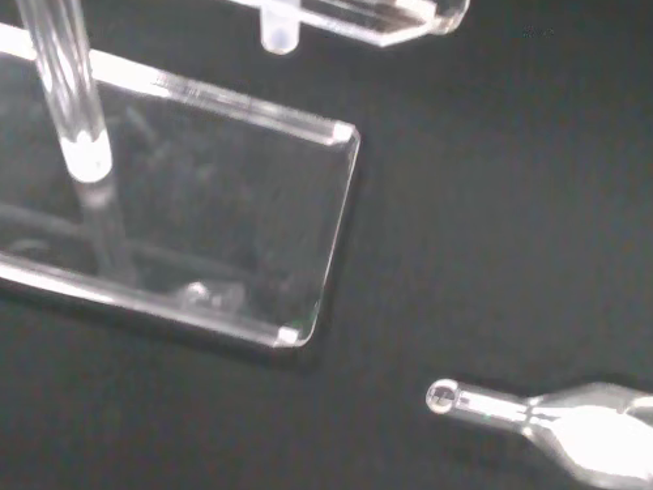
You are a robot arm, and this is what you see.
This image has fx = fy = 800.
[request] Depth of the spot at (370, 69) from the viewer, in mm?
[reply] About 356 millimetres.
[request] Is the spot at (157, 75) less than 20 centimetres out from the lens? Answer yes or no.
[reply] No.
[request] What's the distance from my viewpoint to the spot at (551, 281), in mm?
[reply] About 333 millimetres.
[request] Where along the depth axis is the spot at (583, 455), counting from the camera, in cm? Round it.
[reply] About 30 centimetres.
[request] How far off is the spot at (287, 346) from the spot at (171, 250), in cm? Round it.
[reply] About 6 centimetres.
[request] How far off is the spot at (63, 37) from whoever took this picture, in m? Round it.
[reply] About 0.24 metres.
